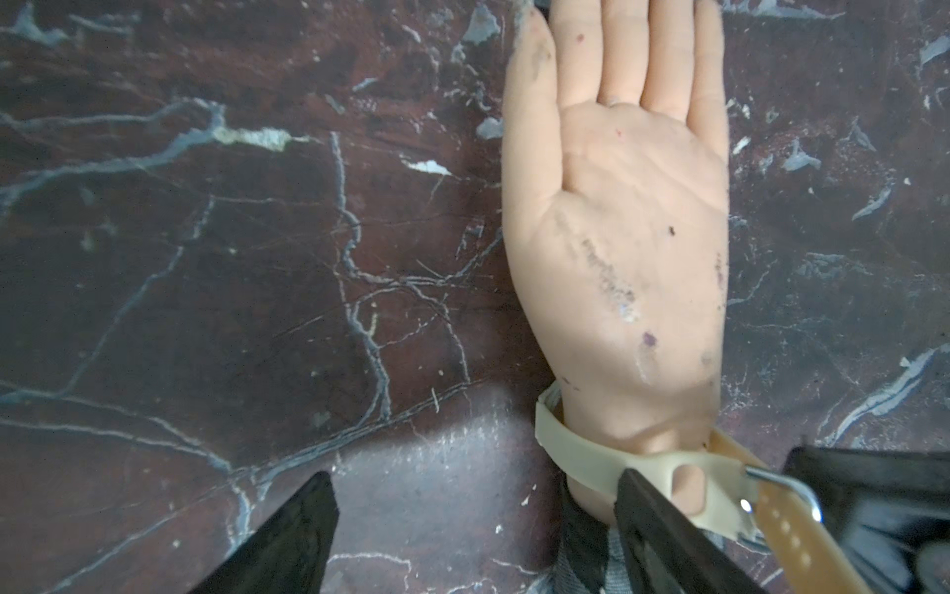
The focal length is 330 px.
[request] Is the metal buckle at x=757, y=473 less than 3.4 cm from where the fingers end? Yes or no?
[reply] No.
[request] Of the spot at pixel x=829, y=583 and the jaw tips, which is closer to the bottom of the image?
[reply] The spot at pixel x=829, y=583.
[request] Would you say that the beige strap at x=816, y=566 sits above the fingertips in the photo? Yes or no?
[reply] No.
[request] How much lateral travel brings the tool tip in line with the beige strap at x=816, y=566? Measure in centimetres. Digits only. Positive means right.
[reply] +6.8
